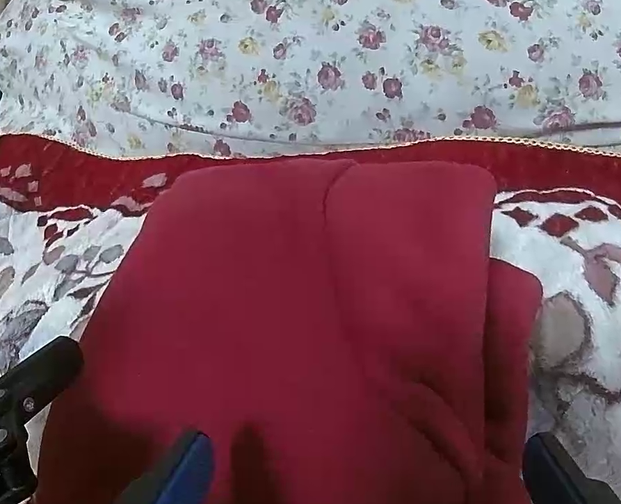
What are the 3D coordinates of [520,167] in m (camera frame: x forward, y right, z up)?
(0.347, 0.185, 0.082)

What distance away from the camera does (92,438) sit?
0.14 meters

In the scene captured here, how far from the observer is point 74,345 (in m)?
0.15

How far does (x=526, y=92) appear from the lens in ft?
1.15

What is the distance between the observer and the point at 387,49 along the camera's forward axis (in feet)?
1.28

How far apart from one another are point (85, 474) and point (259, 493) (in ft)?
0.25

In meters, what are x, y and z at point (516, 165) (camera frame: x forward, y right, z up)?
(0.350, 0.182, 0.084)

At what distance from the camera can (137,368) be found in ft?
0.50

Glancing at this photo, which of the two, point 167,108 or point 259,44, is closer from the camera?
point 259,44

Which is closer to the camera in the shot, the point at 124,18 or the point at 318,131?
the point at 318,131

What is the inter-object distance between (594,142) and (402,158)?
193 mm

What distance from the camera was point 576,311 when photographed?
0.633ft

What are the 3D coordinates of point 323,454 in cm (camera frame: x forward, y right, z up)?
(11.3, 0.3, -5.8)

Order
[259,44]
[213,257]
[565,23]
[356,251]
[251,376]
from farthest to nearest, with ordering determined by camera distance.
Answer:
[259,44] > [565,23] > [213,257] > [356,251] > [251,376]

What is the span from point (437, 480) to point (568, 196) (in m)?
0.27

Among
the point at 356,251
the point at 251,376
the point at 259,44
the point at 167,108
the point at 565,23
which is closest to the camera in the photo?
the point at 251,376

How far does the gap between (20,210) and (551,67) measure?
2.075 feet

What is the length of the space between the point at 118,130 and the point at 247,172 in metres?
0.41

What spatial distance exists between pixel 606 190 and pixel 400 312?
0.911 ft

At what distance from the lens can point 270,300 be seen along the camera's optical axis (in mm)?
160

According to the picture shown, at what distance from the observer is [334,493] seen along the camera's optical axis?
10.4 centimetres

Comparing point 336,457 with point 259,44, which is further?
point 259,44

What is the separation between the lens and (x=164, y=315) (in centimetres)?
16.9
